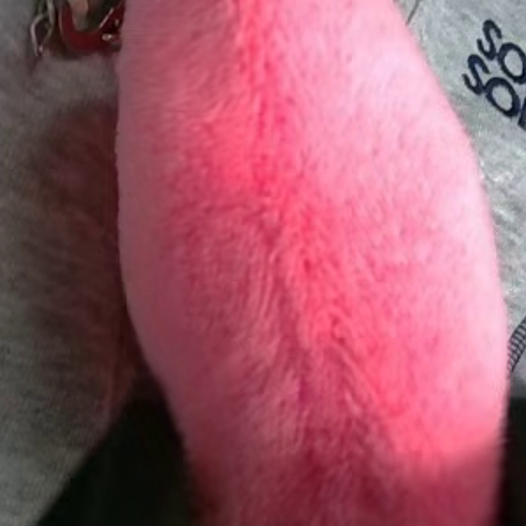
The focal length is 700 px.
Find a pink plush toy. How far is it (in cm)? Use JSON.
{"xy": [312, 261], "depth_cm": 6.7}
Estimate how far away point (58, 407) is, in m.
0.100
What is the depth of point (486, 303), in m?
0.075
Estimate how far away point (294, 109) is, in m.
0.069
